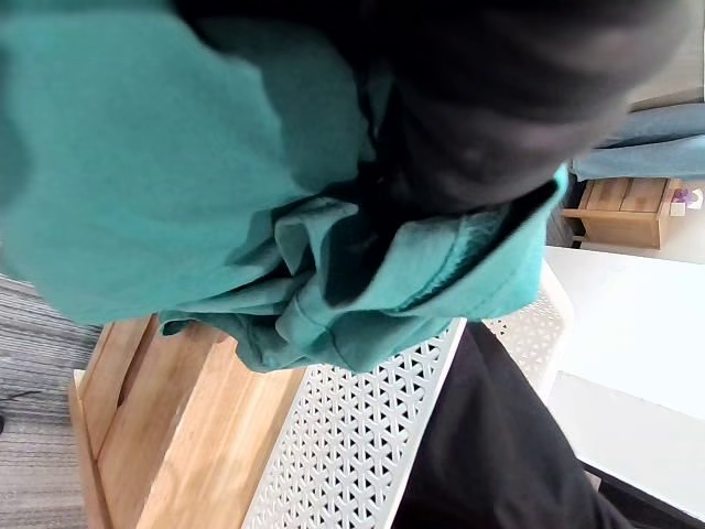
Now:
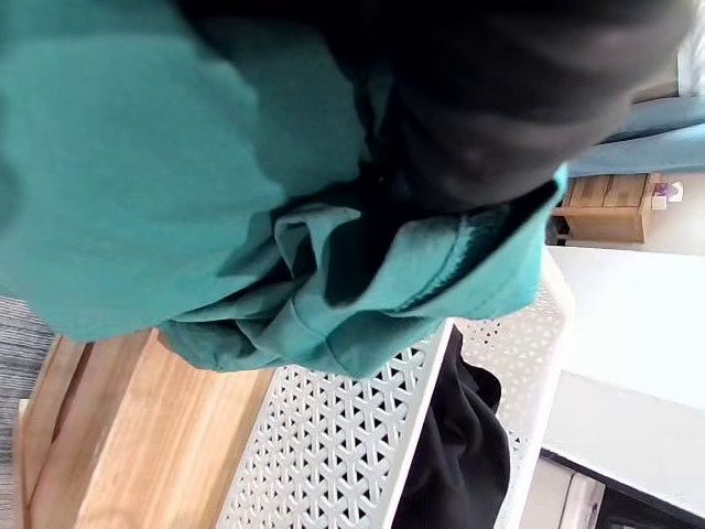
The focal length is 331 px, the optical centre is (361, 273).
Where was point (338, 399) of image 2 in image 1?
[365, 382]
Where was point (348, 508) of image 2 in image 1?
[372, 467]
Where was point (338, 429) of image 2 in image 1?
[365, 405]
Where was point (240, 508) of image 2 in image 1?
[281, 465]
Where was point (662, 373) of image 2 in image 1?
[666, 378]
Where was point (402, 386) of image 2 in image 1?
[419, 374]
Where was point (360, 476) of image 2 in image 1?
[382, 443]
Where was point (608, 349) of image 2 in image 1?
[614, 353]
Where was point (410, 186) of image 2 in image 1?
on the gripper
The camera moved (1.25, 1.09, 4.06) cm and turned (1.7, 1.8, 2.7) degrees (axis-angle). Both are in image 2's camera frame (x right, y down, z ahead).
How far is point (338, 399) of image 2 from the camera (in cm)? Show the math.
Match in image 1: (365, 382)
Lens distortion: small
With the camera's turn undone = (365, 382) rotated by (-1.7, -1.8, -2.7) degrees = (360, 393)
Parallax in x = 360 - 338 = 22 px
Pixels from centre = 360 - 361 = -1 px
Depth = (focal length * move right - pixels from centre * move ahead) / parallax = (331 * 1.25 - (-1) * 4.06) / 22 = (413.75 - (-4.06)) / 22 = 417.81 / 22 = 19.0 cm
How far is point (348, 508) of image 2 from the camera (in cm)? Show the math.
Match in image 1: (372, 467)
Lens distortion: small
With the camera's turn undone = (372, 467) rotated by (-1.7, -1.8, -2.7) degrees = (371, 480)
Parallax in y = 480 - 508 = -28 px
Pixels from centre = 480 - 273 = 207 px
Depth = (focal length * move down - pixels from centre * move ahead) / parallax = (331 * 1.09 - 207 * 4.06) / (-28) = (360.79 - 840.42) / (-28) = -479.63 / (-28) = 17.1 cm
